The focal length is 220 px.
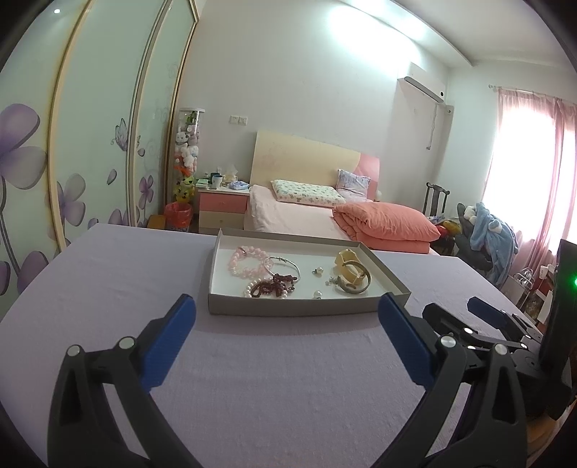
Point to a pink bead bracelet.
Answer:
(242, 262)

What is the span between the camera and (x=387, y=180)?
8.508 ft

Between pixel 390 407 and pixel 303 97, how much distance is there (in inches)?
96.04

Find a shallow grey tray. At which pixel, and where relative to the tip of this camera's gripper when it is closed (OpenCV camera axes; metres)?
(306, 309), offset (0.026, 0.066, 0.158)

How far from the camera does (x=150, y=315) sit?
23.2cm

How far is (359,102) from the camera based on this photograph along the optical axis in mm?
2119

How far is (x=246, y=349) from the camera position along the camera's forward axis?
0.749 ft

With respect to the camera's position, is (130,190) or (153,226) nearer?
(130,190)

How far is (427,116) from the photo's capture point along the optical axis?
2.345 m

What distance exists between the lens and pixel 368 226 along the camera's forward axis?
1276 millimetres

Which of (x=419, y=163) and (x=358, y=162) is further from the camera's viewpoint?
(x=419, y=163)

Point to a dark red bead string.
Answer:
[275,288]

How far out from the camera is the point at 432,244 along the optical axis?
2142mm

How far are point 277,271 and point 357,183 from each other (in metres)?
2.157

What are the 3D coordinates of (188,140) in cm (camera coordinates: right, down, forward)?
(-90.3, -86.4, 174.2)

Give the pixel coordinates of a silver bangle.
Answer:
(285,267)

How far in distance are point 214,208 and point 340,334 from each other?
184.1 centimetres

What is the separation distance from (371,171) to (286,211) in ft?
4.465

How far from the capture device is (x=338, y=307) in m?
0.301

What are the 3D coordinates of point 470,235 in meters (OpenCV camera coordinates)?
(1.808, 0.003, 1.652)

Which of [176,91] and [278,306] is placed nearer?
[278,306]
